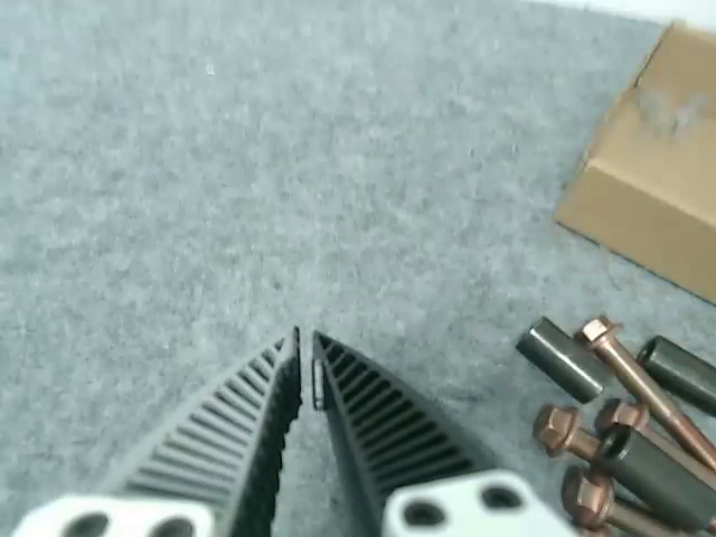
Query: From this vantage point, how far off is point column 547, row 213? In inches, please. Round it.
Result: The camera is 10in from point column 547, row 213.
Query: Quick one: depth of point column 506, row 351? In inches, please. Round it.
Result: 8in or so.
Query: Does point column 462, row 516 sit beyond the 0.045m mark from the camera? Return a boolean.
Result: true
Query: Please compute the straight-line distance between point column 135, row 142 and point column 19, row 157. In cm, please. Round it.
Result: Looks like 5cm.
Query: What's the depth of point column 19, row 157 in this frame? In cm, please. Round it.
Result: Approximately 22cm.
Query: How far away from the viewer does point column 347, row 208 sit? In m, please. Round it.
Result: That's 0.23m.
